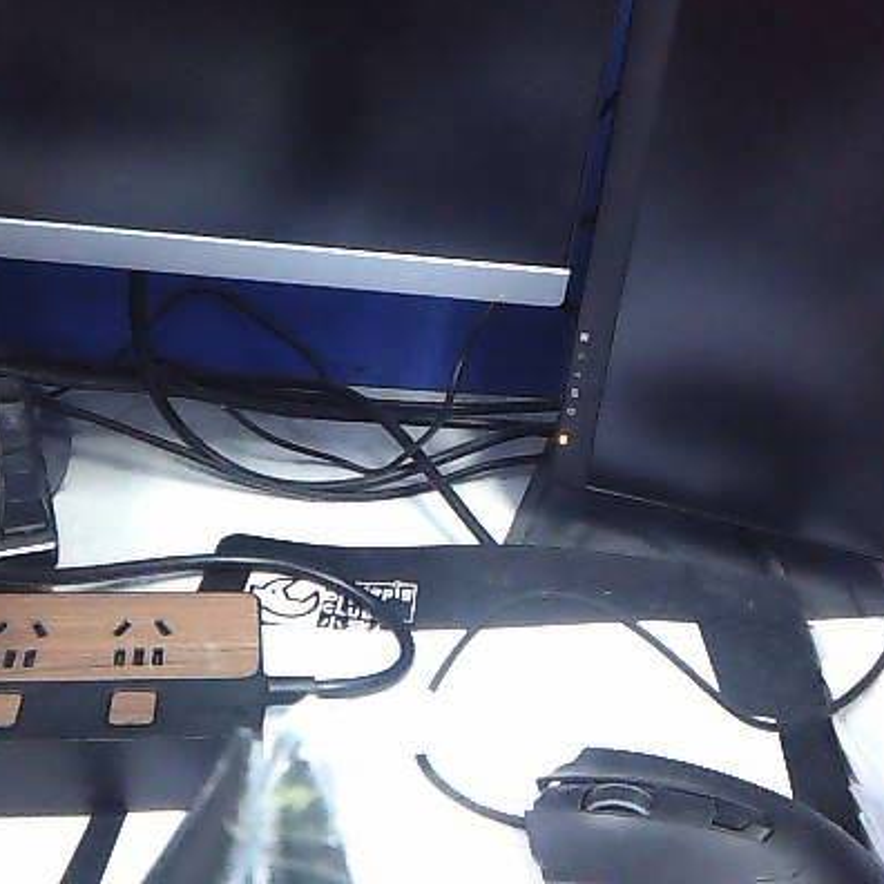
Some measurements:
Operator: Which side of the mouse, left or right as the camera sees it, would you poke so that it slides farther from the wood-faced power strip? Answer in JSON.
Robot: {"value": "left"}
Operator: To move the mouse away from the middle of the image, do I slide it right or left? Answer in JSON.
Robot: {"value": "right"}
